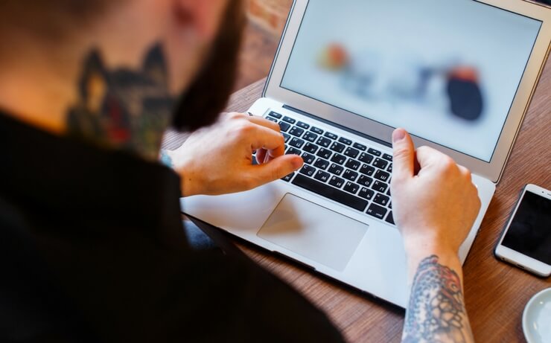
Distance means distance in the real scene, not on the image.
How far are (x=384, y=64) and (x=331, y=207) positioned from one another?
25 centimetres

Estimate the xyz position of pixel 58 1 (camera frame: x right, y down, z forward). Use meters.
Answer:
(-0.15, -0.12, 0.40)

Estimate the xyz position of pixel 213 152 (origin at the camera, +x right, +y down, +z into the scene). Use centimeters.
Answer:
(-9, -3, 90)

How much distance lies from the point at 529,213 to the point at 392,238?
212mm

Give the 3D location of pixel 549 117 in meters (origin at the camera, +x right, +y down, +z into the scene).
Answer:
(0.47, -0.09, 1.03)

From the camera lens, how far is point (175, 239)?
19.2 inches

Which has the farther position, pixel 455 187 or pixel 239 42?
pixel 455 187

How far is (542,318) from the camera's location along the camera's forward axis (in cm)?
76

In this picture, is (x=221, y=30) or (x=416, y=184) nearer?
(x=221, y=30)

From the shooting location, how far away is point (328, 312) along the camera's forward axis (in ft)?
2.54

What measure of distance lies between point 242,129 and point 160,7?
1.44 feet

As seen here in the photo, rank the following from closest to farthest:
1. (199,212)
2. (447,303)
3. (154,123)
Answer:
1. (154,123)
2. (447,303)
3. (199,212)

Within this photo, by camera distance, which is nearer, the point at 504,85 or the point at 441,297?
the point at 441,297

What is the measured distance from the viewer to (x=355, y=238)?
33.4 inches

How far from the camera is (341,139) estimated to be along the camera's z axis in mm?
979

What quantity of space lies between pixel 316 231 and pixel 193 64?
398 millimetres

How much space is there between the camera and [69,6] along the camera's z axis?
409 mm

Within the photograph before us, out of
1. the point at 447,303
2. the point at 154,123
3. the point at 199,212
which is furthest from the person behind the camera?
the point at 199,212

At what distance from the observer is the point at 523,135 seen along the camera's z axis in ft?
3.29

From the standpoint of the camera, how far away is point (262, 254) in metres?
0.84

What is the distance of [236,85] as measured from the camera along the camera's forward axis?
0.67 metres

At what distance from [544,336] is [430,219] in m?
0.20

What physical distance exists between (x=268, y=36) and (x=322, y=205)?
6.37ft
